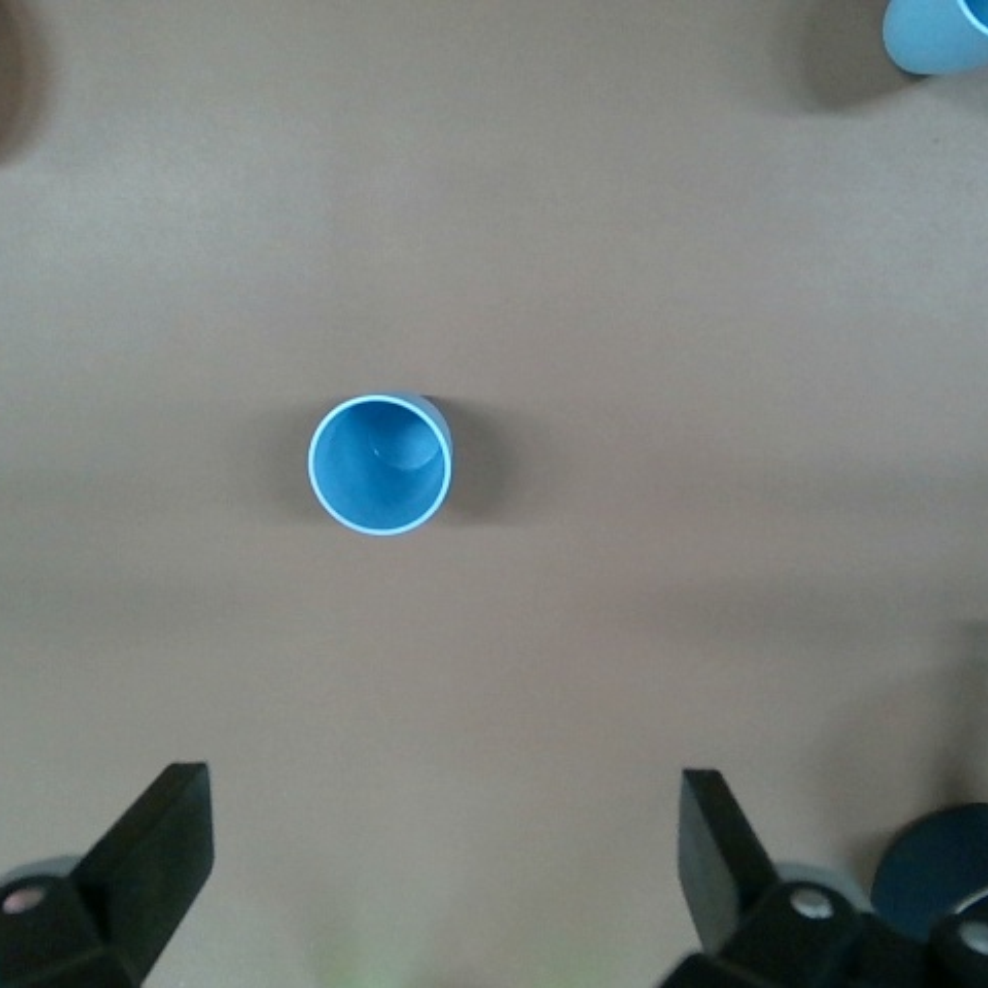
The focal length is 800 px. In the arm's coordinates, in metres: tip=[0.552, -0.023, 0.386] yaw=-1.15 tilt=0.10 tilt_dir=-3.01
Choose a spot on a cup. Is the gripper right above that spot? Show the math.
Cup: at (383, 451)
Going straight down, the gripper lands at: (500, 462)
Error right in the picture ≈ -0.078 m
Error up in the picture ≈ 0.009 m
Picture right, in the arm's axes = (cos(yaw), sin(yaw)) = (cos(-1.15), sin(-1.15)) = (0.408, -0.913)
Picture up, in the arm's axes = (-sin(yaw), cos(yaw)) = (0.913, 0.408)
Move = error right * picture right + error up * picture up = -0.078 * (0.408, -0.913) + 0.009 * (0.913, 0.408) = (-0.024, 0.075) m
Target = tip + move = (0.552, -0.023) + (-0.024, 0.075) = (0.528, 0.052) m
Distance to move = sqrt((-0.024)^2 + 0.075^2) = 0.079 m
Lined up (within 0.02 m)? 0.079 >= 0.02, so no
